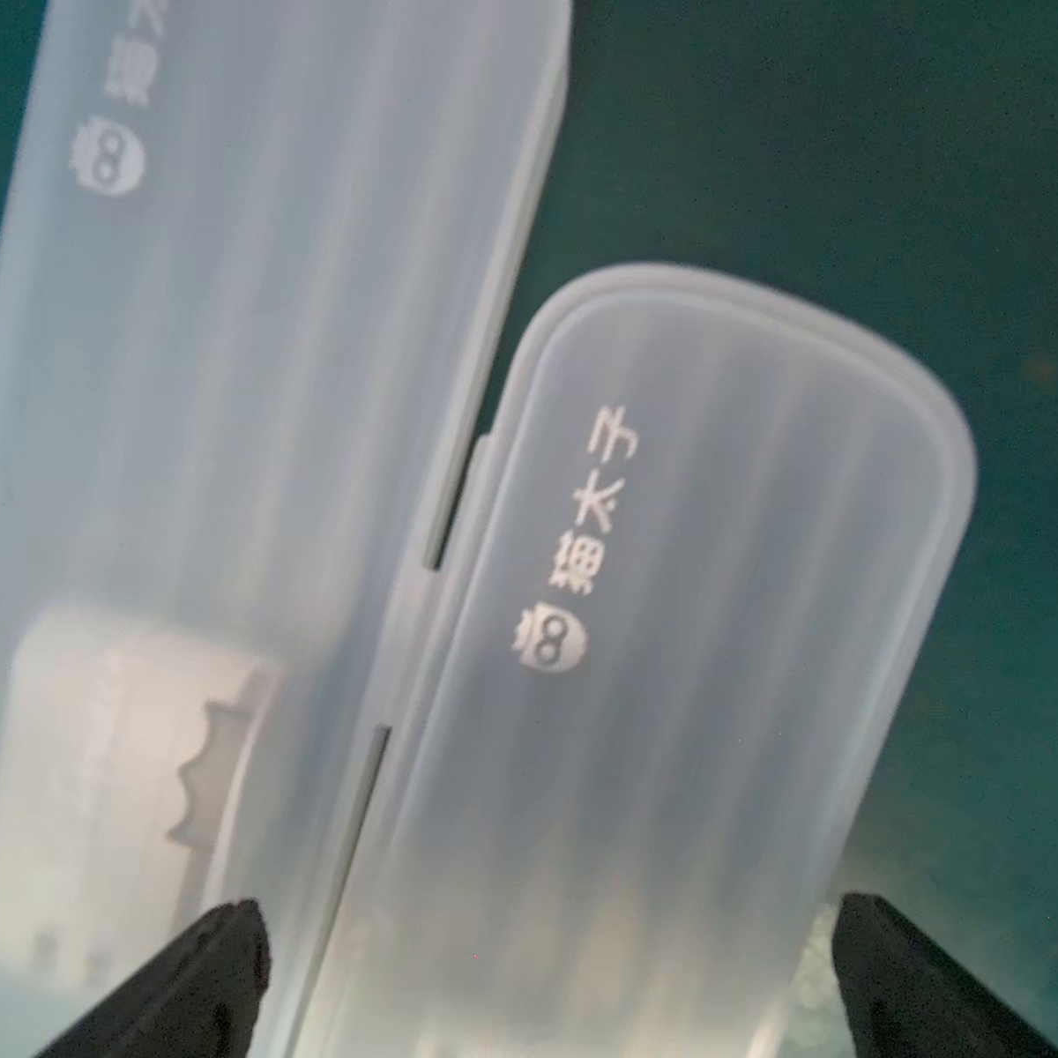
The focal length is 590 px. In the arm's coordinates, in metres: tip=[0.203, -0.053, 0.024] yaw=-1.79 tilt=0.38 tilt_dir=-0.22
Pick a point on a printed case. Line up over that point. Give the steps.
Printed case: pixel (678, 686)
Spot straight below the gripper: (556, 863)
Error right in the image: about 0.021 m
Error up in the image: about 0.028 m
Image right, in the arm's axes = (cos(yaw), sin(yaw)) = (cos(-1.79), sin(-1.79)) = (-0.217, -0.976)
Image up, in the arm's axes = (-sin(yaw), cos(yaw)) = (0.976, -0.217)
Move = error right * image right + error up * image up = 0.021 * (-0.217, -0.976) + 0.028 * (0.976, -0.217) = (0.023, -0.027) m
New position = tip + move = (0.203, -0.053) + (0.023, -0.027) = (0.226, -0.080) m
Distance to move = sqrt(0.023^2 + (-0.027)^2) = 0.035 m
Lined up already (within 0.02 m)? 0.035 >= 0.02, so no
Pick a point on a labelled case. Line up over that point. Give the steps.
Labelled case: pixel (228, 459)
Spot straight below the gripper: (556, 863)
Error right in the image: about -0.055 m
Error up in the image: about 0.066 m
Image right, in the arm's axes = (cos(yaw), sin(yaw)) = (cos(-1.79), sin(-1.79)) = (-0.217, -0.976)
Image up, in the arm's axes = (-sin(yaw), cos(yaw)) = (0.976, -0.217)
Move = error right * image right + error up * image up = -0.055 * (-0.217, -0.976) + 0.066 * (0.976, -0.217) = (0.076, 0.039) m
New position = tip + move = (0.203, -0.053) + (0.076, 0.039) = (0.279, -0.014) m
Distance to move = sqrt(0.076^2 + 0.039^2) = 0.085 m
Lined up already (within 0.02 m)? 0.085 >= 0.02, so no
